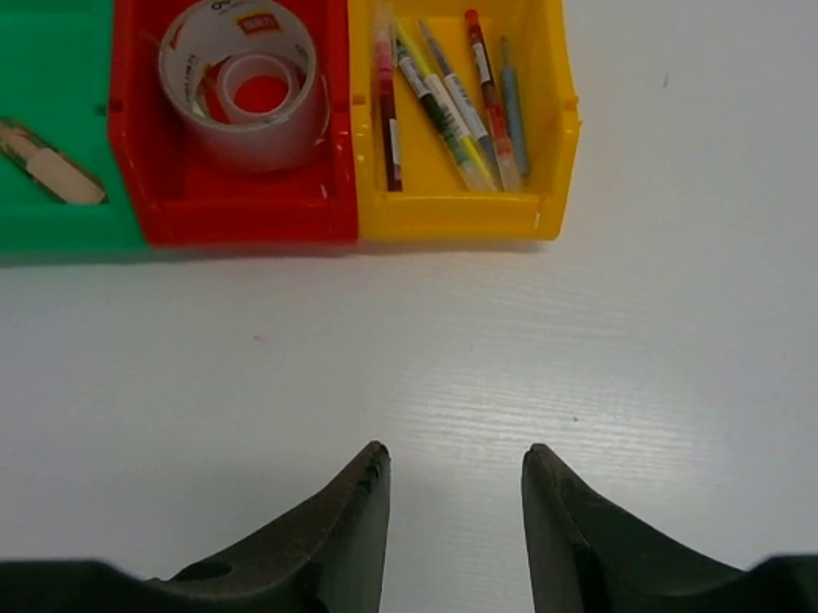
distance gripper fingertips→the yellow container at [433, 208]? Tell me briefly.
That's about 0.220 meters.

my fingertips and the green container at [36, 43], less than 0.77 meters apart?
yes

What is the current distance between the fingertips and the translucent white tape roll at [245, 28]? Tell me briefly.
0.318 meters away.

Left or right: where is the red container at [190, 204] relative to the jaws? Tell me briefly.
Confirmed: left.

